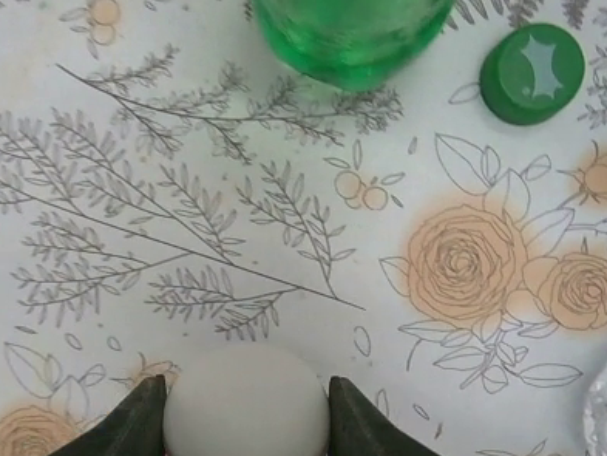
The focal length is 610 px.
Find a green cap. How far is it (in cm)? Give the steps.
Location: (535, 70)
Opposite edges: (501, 42), (564, 105)
Apparent size = √((564 − 501)² + (105 − 42)²) = 89 px
True size ≈ 2.8 cm
Depth = focal length × true size ÷ apparent size = 610 × 2.8 ÷ 89 = 19.2 cm
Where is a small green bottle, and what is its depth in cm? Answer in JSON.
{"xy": [349, 8], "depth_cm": 13.5}
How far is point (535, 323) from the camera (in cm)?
20.8
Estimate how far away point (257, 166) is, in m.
0.21
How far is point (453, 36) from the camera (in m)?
0.20
